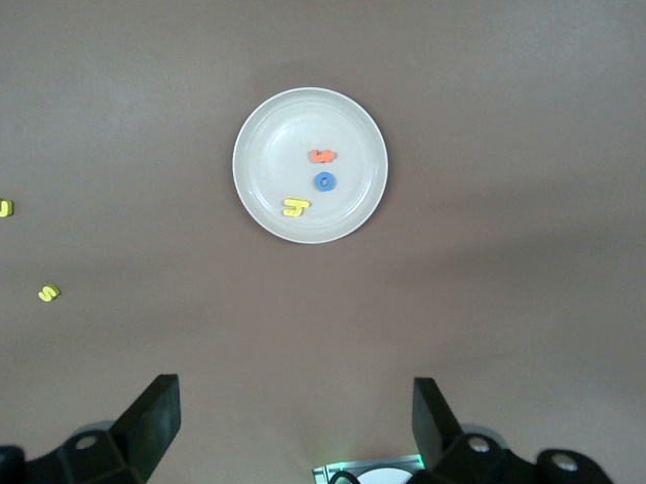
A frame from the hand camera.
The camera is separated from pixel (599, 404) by 62.2 cm.
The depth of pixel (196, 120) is 51.8 cm.
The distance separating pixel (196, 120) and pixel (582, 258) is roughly 56.6 cm.
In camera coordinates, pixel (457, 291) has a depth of 57.5 cm.
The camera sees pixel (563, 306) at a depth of 57.7 cm.
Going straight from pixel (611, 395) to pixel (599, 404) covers 2.4 cm.
